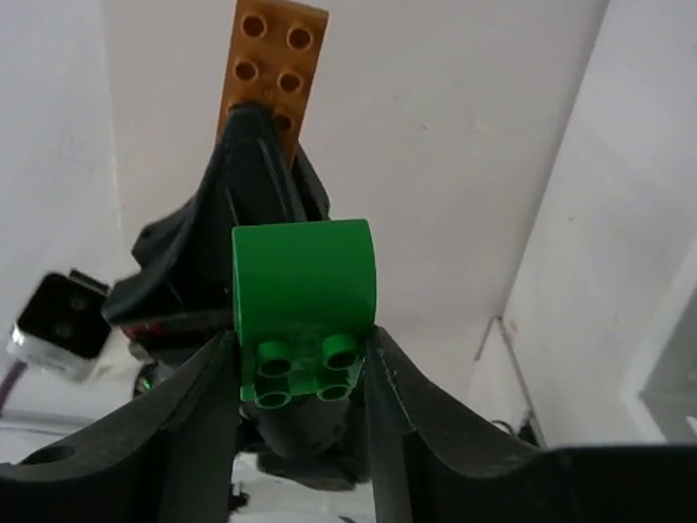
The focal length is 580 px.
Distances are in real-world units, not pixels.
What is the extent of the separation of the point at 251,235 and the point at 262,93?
0.297 feet

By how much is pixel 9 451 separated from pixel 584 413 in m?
0.894

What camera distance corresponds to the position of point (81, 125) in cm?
69.7

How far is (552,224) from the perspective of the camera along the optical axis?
708mm

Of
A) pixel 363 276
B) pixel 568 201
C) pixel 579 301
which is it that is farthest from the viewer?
pixel 568 201

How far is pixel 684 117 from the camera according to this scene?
47.4 centimetres

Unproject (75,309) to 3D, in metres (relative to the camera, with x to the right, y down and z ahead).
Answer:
(-0.137, 0.024, 0.283)

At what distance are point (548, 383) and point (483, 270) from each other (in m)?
0.197

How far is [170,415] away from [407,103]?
2.110 ft

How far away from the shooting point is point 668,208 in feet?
1.585

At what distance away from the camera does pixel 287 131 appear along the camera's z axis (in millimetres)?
215

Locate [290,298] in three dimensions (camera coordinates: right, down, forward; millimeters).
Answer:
(-13, 8, 130)

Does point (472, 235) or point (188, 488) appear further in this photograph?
point (472, 235)

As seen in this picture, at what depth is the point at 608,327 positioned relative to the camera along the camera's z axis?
0.557 metres

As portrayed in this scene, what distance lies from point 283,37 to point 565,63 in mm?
562

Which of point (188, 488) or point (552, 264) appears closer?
point (188, 488)

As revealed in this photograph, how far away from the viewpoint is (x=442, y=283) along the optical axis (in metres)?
0.831

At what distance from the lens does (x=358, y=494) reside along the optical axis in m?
0.568

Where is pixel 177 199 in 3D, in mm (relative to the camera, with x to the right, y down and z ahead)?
(-224, -81, 751)

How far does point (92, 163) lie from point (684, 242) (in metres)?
0.654

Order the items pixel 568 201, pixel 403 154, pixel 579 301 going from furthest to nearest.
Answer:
pixel 403 154 > pixel 568 201 > pixel 579 301

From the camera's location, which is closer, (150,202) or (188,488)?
(188,488)

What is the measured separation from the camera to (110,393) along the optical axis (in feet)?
3.078
